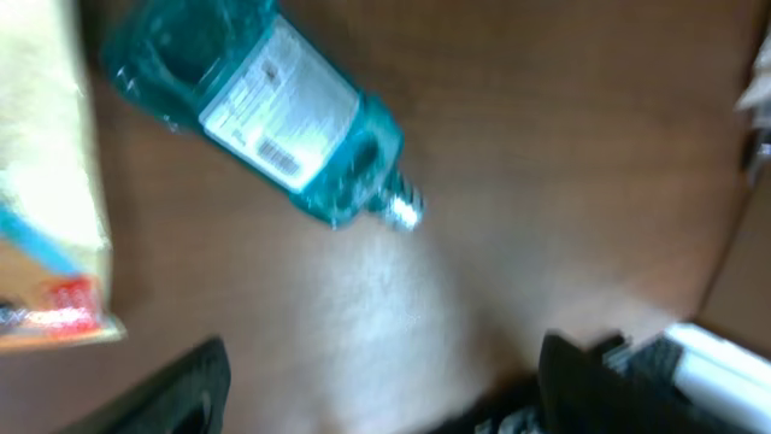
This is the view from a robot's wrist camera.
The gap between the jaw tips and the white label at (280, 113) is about 13.4 centimeters.
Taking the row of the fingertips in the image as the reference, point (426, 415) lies below it.
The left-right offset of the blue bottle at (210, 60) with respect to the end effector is 7.5 centimeters left.
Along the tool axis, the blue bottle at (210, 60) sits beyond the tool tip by 10.8 centimeters.
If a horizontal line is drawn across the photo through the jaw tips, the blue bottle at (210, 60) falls above it.
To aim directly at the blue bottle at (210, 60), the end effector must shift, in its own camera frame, up.
